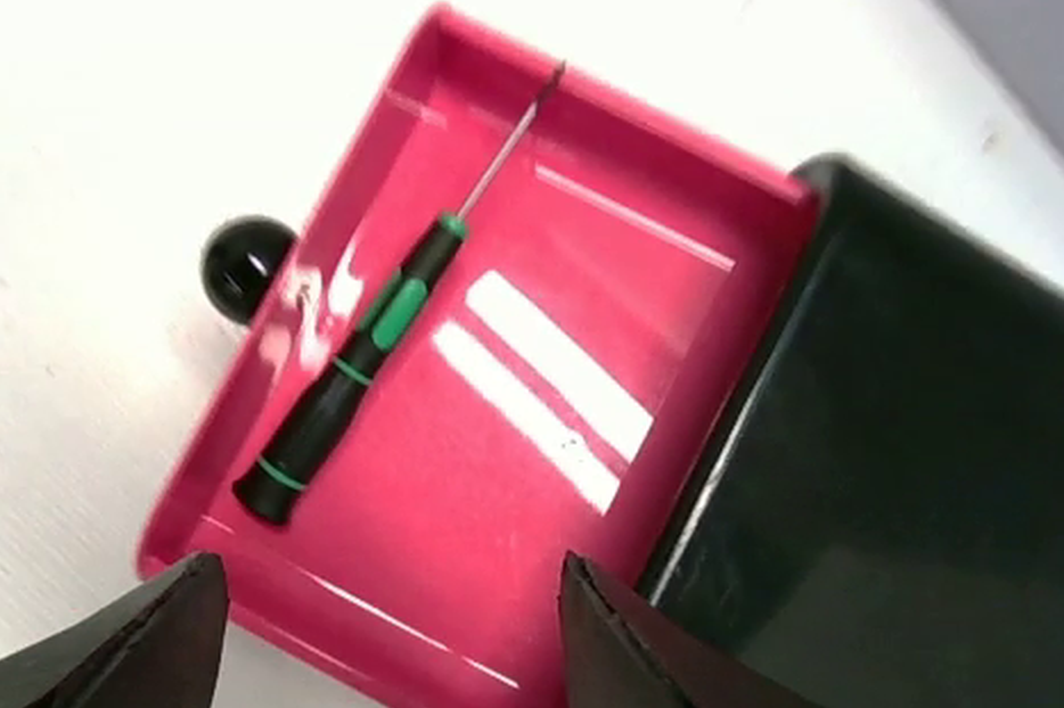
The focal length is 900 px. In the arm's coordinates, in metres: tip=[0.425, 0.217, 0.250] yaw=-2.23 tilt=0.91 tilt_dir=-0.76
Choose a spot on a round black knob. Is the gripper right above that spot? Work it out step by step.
Round black knob: at (249, 247)
Going straight down, the gripper lands at: (356, 536)
Offset right in the image ~ -0.030 m
Offset up in the image ~ 0.080 m
Image right, in the arm's axes = (cos(yaw), sin(yaw)) = (cos(-2.23), sin(-2.23)) = (-0.612, -0.790)
Image up, in the arm's axes = (-sin(yaw), cos(yaw)) = (0.790, -0.612)
Move = offset right * image right + offset up * image up = -0.030 * (-0.612, -0.790) + 0.080 * (0.790, -0.612) = (0.082, -0.025) m
Target = tip + move = (0.425, 0.217) + (0.082, -0.025) = (0.507, 0.192) m
Distance to move = sqrt(0.082**2 + (-0.025)**2) = 0.086 m
Lined up (within 0.02 m)? 0.086 >= 0.02, so no
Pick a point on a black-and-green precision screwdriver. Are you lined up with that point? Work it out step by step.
Black-and-green precision screwdriver: at (269, 490)
Going straight down, the gripper lands at: (356, 536)
Offset right in the image ~ -0.025 m
Offset up in the image ~ 0.014 m
Image right, in the arm's axes = (cos(yaw), sin(yaw)) = (cos(-2.23), sin(-2.23)) = (-0.612, -0.790)
Image up, in the arm's axes = (-sin(yaw), cos(yaw)) = (0.790, -0.612)
Move = offset right * image right + offset up * image up = -0.025 * (-0.612, -0.790) + 0.014 * (0.790, -0.612) = (0.026, 0.011) m
Target = tip + move = (0.425, 0.217) + (0.026, 0.011) = (0.451, 0.228) m
Distance to move = sqrt(0.026**2 + 0.011**2) = 0.028 m
Lined up (within 0.02 m)? 0.028 >= 0.02, so no
